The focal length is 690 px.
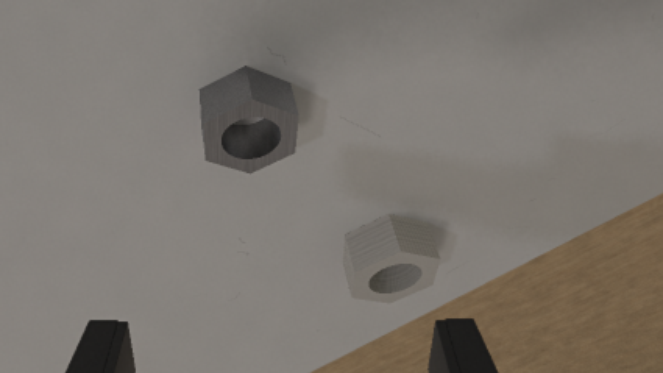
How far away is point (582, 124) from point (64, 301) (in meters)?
0.197

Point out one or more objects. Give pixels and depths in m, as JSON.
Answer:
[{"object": "nut", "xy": [253, 138], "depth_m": 0.199}]

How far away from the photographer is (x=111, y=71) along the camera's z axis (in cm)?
17.7

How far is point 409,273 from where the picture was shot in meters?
0.267

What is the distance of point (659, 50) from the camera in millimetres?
216

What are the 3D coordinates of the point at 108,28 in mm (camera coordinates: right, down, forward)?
(-55, -39, 167)

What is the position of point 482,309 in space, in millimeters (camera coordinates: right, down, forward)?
(480, 392, 2218)

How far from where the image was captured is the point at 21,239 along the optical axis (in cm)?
22.1

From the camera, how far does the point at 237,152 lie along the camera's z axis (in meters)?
0.194

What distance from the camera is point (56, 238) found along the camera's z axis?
0.225m

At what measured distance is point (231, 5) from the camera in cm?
16.9

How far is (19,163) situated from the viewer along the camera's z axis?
0.639ft
